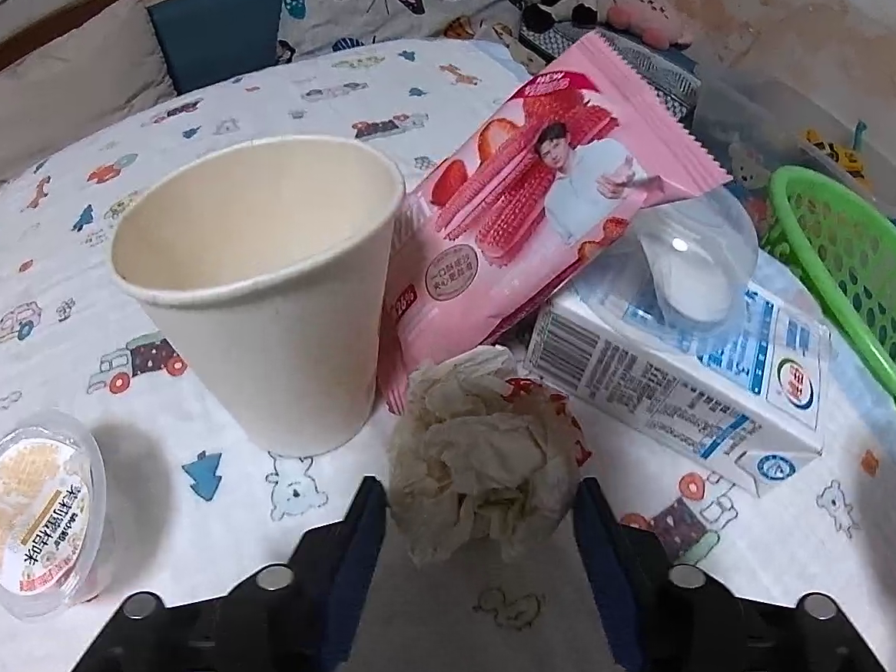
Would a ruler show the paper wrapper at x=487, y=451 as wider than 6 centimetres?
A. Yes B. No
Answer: B
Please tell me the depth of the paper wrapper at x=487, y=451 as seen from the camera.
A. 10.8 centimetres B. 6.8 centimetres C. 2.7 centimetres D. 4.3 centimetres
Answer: A
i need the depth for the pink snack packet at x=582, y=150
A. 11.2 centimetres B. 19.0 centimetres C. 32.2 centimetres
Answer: A
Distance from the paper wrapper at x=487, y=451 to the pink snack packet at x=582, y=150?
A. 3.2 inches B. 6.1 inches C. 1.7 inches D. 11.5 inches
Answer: A
